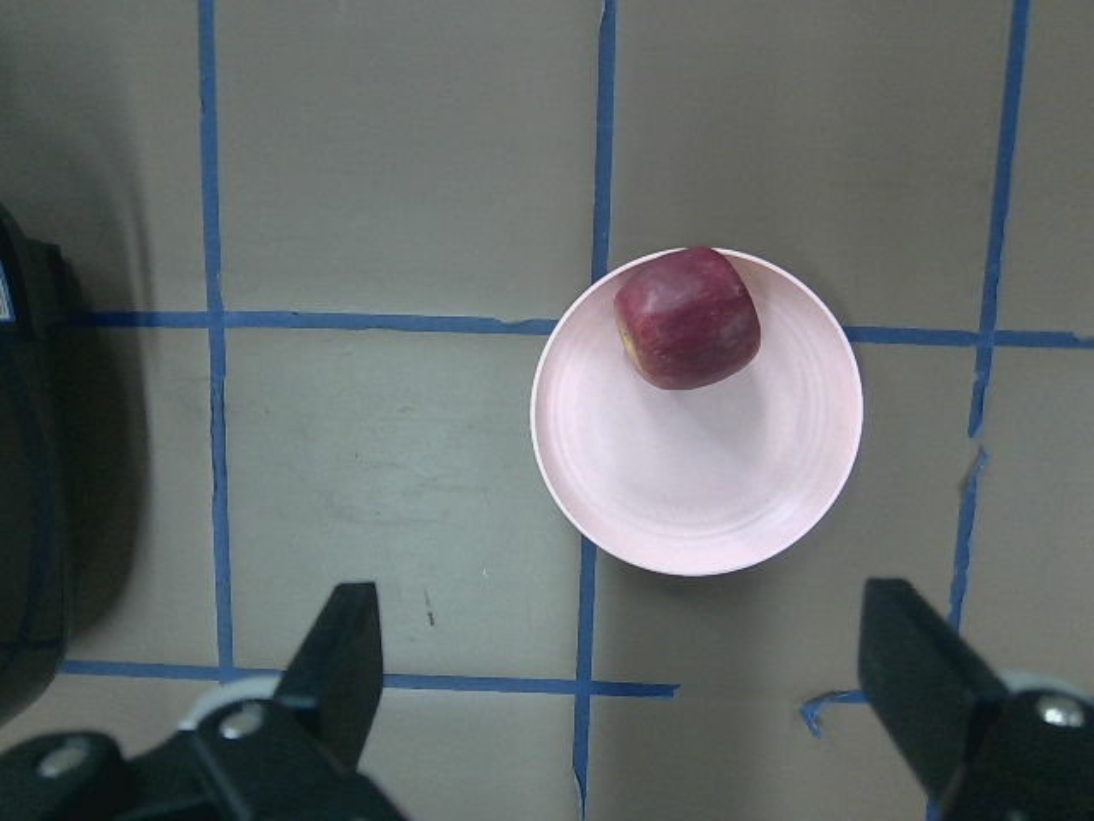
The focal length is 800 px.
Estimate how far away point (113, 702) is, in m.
0.539
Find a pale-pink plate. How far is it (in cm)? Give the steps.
Pixel: (693, 483)
Edges: (530, 418), (862, 408)
Size in pixels = √((862 − 530)² + (418 − 408)²) = 332 px
Actual size ≈ 19.8 cm
Depth = focal length × actual size ÷ size in pixels = 800 × 19.8 ÷ 332 = 47.7 cm
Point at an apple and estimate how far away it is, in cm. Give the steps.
Pixel: (686, 312)
Edges: (622, 340), (752, 297)
Size in pixels = √((752 − 622)² + (340 − 297)²) = 137 px
Actual size ≈ 7.3 cm
Depth = focal length × actual size ÷ size in pixels = 800 × 7.3 ÷ 137 = 42.6 cm
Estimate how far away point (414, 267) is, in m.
0.495
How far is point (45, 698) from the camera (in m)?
0.539
